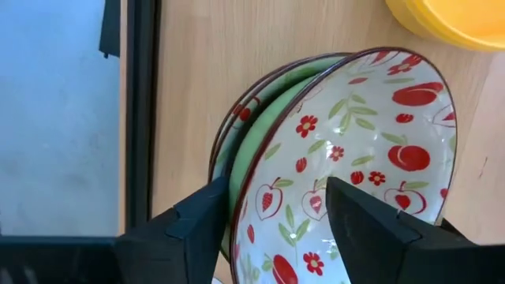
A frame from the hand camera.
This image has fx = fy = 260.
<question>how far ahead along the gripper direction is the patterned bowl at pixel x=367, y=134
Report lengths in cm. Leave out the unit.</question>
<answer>3.8</answer>
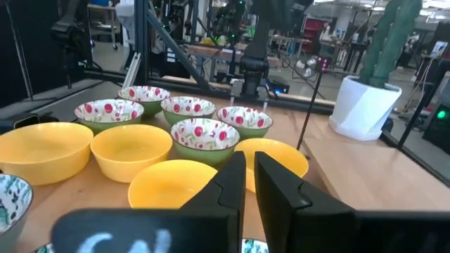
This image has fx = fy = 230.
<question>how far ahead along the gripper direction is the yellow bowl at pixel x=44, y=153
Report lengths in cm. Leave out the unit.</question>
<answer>22.7</answer>
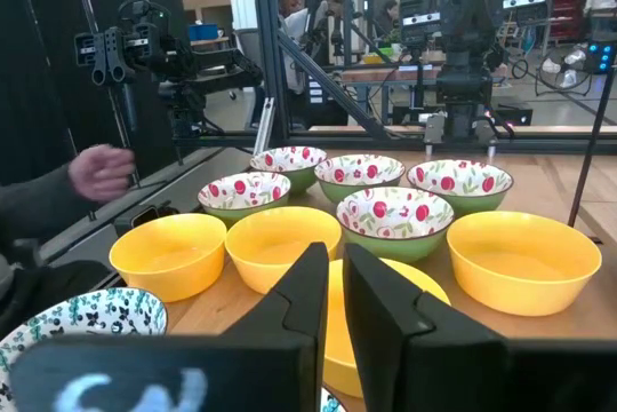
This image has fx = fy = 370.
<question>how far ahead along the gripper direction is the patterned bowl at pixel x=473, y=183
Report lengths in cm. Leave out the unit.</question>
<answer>36.9</answer>
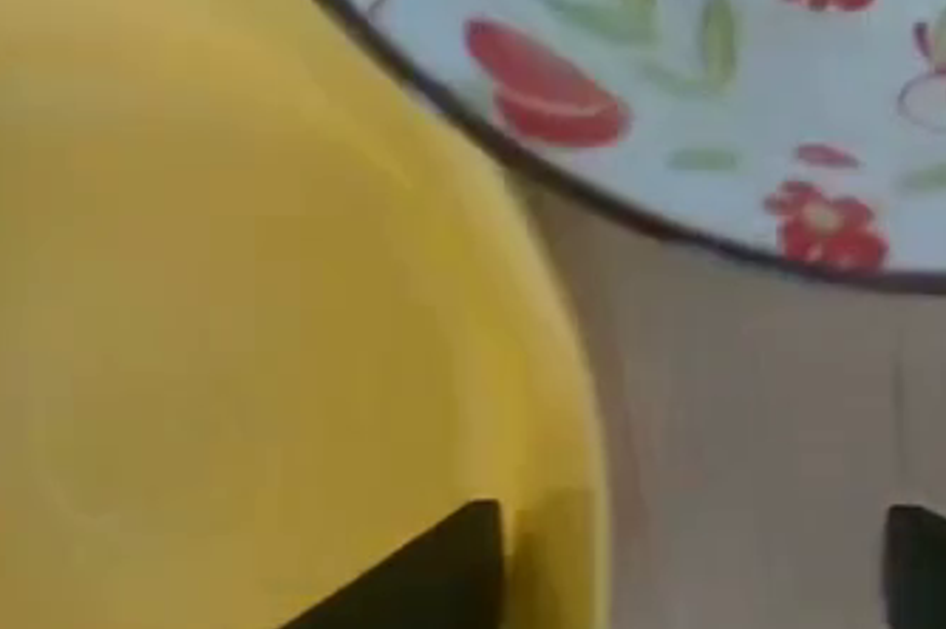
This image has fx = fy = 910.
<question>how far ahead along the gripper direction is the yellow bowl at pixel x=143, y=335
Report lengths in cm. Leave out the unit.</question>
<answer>2.6</answer>
